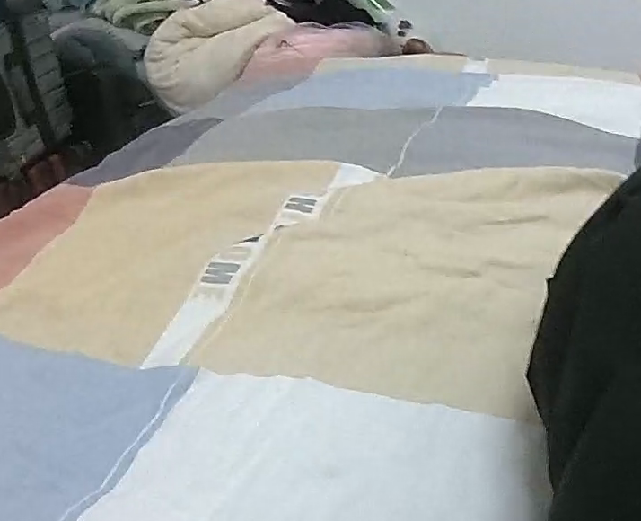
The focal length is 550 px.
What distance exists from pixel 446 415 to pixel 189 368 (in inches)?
5.10

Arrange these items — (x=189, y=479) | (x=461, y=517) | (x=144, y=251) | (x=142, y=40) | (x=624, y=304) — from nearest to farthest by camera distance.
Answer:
(x=624, y=304) → (x=461, y=517) → (x=189, y=479) → (x=144, y=251) → (x=142, y=40)

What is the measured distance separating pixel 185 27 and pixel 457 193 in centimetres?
133.4

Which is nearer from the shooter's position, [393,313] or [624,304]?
[624,304]

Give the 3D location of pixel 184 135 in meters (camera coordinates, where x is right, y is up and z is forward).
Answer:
(-0.162, 0.151, 0.632)

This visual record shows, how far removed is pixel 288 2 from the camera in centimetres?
149.6

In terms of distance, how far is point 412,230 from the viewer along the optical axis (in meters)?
0.334

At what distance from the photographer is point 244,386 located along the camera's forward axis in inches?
9.84

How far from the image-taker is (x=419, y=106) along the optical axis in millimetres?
549

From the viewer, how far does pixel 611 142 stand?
434mm

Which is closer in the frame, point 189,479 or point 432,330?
point 189,479

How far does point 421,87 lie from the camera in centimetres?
60.9

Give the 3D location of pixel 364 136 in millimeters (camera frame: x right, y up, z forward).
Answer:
(37, 112, 492)

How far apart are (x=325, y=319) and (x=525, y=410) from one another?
11.2 cm

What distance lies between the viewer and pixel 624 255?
130mm

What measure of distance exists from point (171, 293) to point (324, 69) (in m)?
0.526

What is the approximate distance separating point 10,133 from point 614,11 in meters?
1.626

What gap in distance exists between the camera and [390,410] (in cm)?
22.2

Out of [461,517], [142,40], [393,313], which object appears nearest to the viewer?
[461,517]

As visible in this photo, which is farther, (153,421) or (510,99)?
(510,99)

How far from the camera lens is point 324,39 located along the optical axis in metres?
1.428

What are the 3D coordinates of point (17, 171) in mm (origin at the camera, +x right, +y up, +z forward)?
(-807, 274, 1305)

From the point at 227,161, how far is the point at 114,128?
3.658ft
